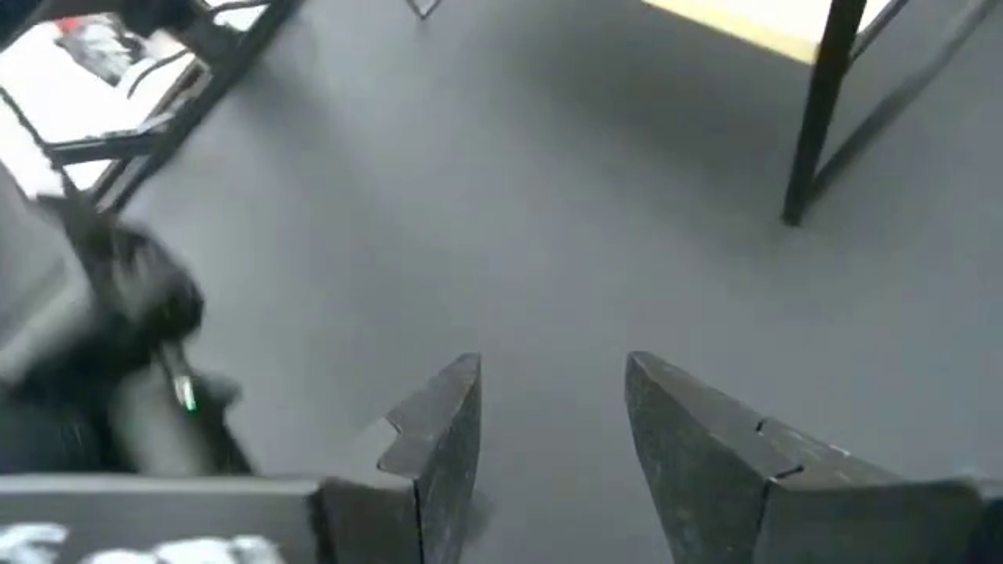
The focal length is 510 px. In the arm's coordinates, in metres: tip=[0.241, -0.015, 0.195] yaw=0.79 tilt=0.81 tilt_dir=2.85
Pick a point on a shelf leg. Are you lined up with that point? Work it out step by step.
Shelf leg: pixel (815, 110)
Where the gripper would land, going straight down: (685, 425)
Gap right in the picture ≈ 0.075 m
Gap up in the picture ≈ 0.109 m
Picture right, in the arm's axes = (cos(yaw), sin(yaw)) = (cos(0.79), sin(0.79)) = (0.704, 0.710)
Picture up, in the arm's axes = (-sin(yaw), cos(yaw)) = (-0.710, 0.704)
Move = gap right × picture right + gap up × picture up = 0.075 × (0.704, 0.710) + 0.109 × (-0.710, 0.704) = (-0.025, 0.130) m
Goal = tip + move = (0.241, -0.015) + (-0.025, 0.130) = (0.216, 0.115) m
Length of the move = √((-0.025)² + 0.130²) = 0.132 m
Lined up (within 0.02 m)? 0.132 ≥ 0.02, so no
